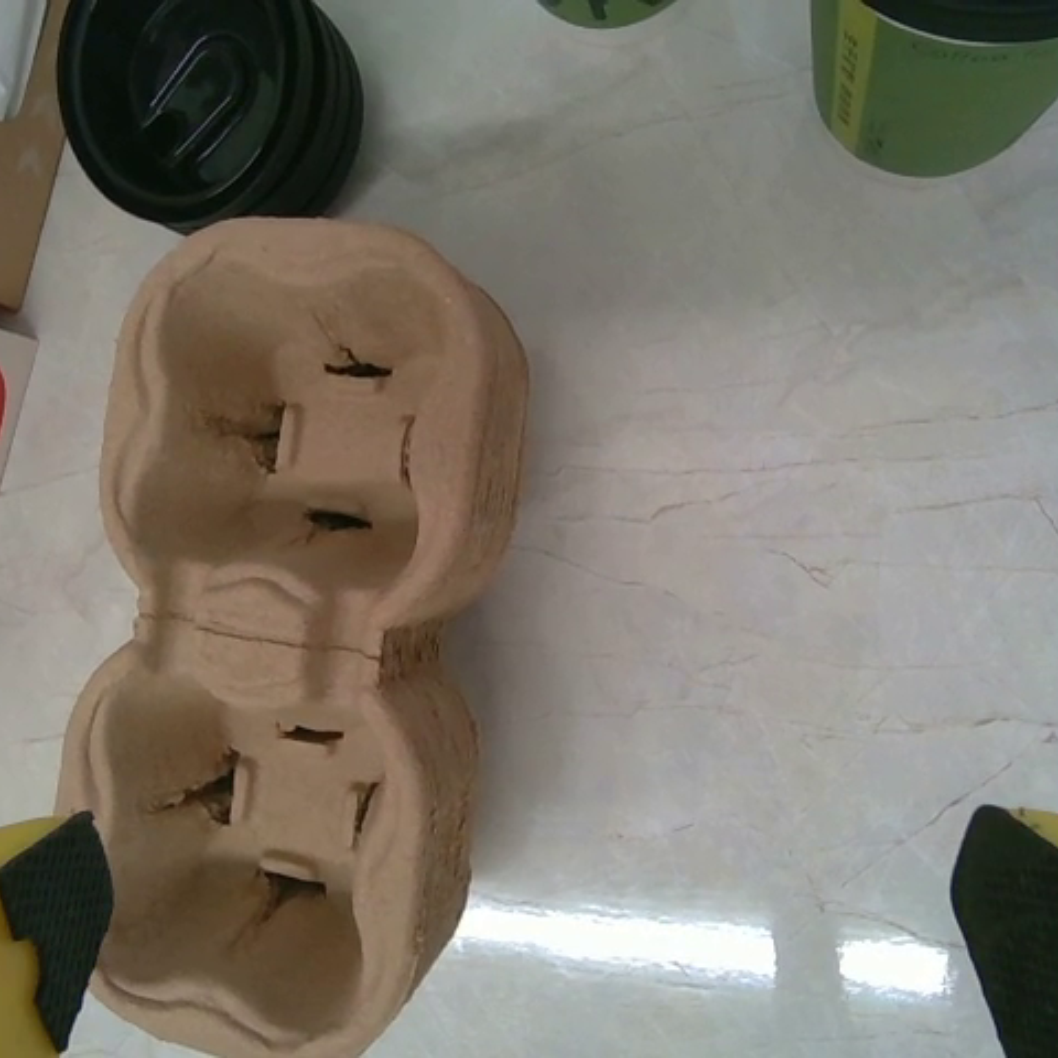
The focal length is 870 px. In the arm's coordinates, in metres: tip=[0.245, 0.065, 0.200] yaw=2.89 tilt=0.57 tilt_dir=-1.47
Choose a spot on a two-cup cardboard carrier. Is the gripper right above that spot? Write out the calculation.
Two-cup cardboard carrier: pixel (296, 640)
Spot straight below the gripper: (657, 679)
Error right in the image ≈ -0.081 m
Error up in the image ≈ 0.018 m
Image right, in the arm's axes = (cos(yaw), sin(yaw)) = (cos(2.89), sin(2.89)) = (-0.969, 0.249)
Image up, in the arm's axes = (-sin(yaw), cos(yaw)) = (-0.249, -0.969)
Move = error right × image right + error up × image up = -0.081 × (-0.969, 0.249) + 0.018 × (-0.249, -0.969) = (0.074, -0.038) m
New position = tip + move = (0.245, 0.065) + (0.074, -0.038) = (0.319, 0.027) m
Distance to move = √(0.074² + (-0.038)²) = 0.083 m
Lined up (within 0.02 m)? 0.083 ≥ 0.02, so no
